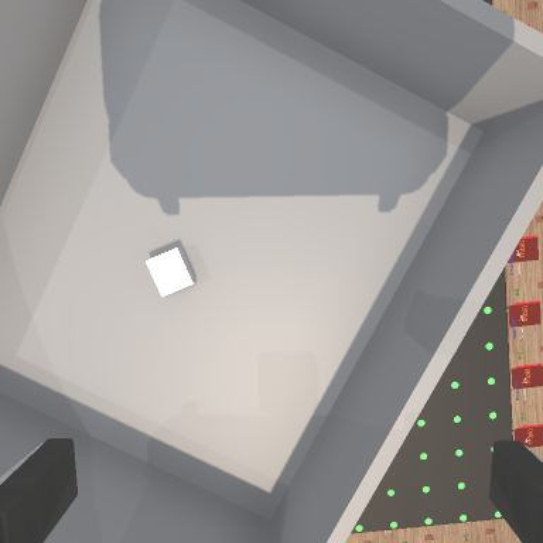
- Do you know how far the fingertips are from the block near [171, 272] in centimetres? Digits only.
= 16.5
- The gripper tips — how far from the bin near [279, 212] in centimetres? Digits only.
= 17.4
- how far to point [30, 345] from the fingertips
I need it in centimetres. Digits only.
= 22.8
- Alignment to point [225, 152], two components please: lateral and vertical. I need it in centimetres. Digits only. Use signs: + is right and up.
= (-3.4, +10.1)
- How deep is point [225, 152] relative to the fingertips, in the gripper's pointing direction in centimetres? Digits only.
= 16.2
